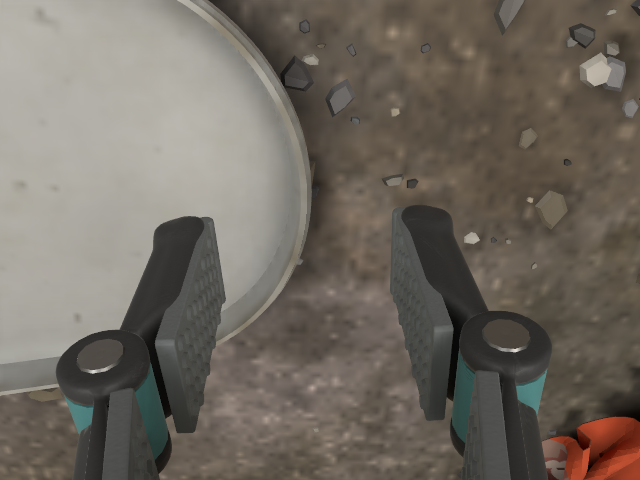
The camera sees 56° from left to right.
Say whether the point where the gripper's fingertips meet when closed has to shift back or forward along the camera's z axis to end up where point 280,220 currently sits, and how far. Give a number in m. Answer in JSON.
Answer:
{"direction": "forward", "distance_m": 0.084}

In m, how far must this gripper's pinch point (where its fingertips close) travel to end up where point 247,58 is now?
0.077

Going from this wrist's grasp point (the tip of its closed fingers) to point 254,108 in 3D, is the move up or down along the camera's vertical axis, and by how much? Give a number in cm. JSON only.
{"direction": "up", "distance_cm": 5.4}

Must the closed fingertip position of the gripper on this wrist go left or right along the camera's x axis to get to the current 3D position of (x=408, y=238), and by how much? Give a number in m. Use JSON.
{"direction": "right", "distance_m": 0.022}

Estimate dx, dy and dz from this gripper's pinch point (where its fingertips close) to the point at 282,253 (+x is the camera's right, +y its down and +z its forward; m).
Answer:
(-0.011, -0.006, 0.087)

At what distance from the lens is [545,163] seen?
217 mm

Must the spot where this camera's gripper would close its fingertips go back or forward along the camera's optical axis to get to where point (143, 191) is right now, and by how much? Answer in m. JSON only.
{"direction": "forward", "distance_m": 0.079}

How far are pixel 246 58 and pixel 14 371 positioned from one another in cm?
16.8

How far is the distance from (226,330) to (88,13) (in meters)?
0.121

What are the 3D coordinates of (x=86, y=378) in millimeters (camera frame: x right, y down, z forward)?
(-37, 22, 96)

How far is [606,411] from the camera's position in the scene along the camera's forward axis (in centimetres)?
28.7

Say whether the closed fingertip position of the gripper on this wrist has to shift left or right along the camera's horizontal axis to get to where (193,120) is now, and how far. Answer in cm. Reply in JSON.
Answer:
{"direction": "left", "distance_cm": 3.9}

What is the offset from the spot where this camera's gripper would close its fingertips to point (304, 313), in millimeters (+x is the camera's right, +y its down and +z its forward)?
(-3, 20, 114)

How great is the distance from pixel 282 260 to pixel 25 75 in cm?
10.5

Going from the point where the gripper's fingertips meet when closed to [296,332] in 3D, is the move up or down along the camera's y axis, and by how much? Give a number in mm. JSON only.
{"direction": "down", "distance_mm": 28}

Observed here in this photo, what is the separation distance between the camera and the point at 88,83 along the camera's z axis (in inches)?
7.62

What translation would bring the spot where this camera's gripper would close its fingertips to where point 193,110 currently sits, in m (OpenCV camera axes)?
(-0.039, -0.054, 0.063)

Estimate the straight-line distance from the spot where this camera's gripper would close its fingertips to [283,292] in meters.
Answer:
0.109

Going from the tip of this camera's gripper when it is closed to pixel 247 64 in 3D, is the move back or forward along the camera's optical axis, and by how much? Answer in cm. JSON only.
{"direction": "forward", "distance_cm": 5.3}

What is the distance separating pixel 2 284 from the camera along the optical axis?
0.769ft
